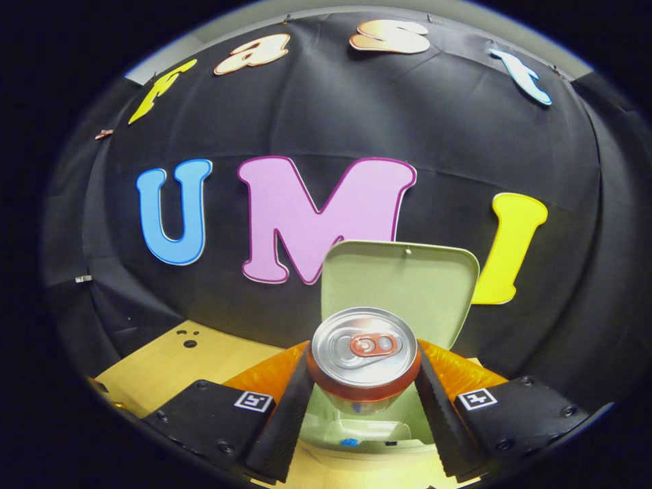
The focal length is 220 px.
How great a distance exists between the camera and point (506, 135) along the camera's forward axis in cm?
27.1

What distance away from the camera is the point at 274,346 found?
2.136 feet

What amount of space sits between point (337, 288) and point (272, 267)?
25.4cm

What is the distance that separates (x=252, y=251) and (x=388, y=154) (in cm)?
35.6

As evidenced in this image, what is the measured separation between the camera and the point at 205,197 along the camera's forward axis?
44.6 cm

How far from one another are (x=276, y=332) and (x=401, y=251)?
505mm

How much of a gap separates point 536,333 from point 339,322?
0.738 meters

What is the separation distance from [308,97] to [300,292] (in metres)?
0.477

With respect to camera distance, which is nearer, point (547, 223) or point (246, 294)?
point (547, 223)

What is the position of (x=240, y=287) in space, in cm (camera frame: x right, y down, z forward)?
(-22.0, 12.0, 51.8)

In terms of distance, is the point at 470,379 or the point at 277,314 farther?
the point at 277,314

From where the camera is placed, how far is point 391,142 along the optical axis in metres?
0.343

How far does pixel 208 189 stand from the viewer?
0.438m

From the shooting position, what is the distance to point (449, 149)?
31.9 cm

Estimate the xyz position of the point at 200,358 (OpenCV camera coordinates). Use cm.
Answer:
(-43.4, 40.7, 52.8)

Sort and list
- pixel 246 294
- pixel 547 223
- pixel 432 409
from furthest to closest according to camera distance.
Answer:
pixel 246 294 → pixel 547 223 → pixel 432 409

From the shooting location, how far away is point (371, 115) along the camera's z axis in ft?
1.103

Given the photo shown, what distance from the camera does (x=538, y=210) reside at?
0.946ft

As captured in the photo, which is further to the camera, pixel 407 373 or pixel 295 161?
pixel 295 161

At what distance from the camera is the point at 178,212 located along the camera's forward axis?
0.458 m

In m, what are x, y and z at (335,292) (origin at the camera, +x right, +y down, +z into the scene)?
(0.010, 0.064, 0.253)

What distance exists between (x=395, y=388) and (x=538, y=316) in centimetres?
65.6

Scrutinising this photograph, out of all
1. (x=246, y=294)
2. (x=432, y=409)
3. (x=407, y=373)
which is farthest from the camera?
(x=246, y=294)
